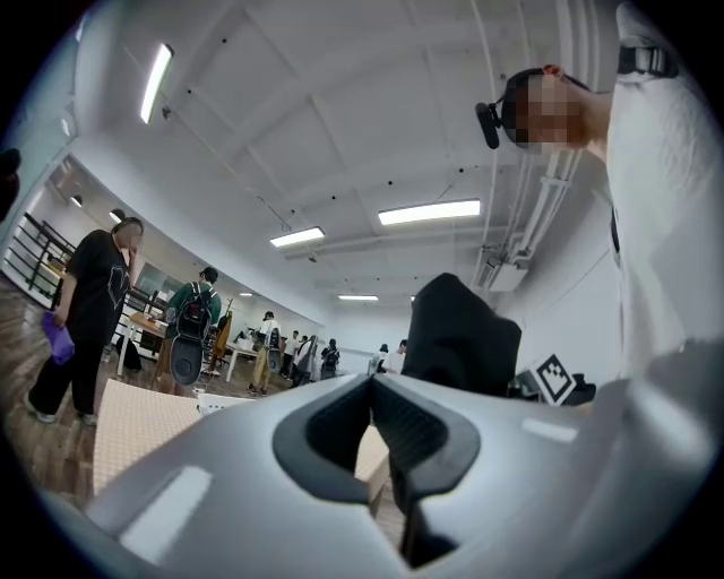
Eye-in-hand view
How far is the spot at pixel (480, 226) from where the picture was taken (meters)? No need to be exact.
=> 2.6
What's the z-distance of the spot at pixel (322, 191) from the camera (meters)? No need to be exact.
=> 2.7
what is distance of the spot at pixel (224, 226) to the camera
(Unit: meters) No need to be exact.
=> 2.9
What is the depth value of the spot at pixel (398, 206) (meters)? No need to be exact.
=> 2.7
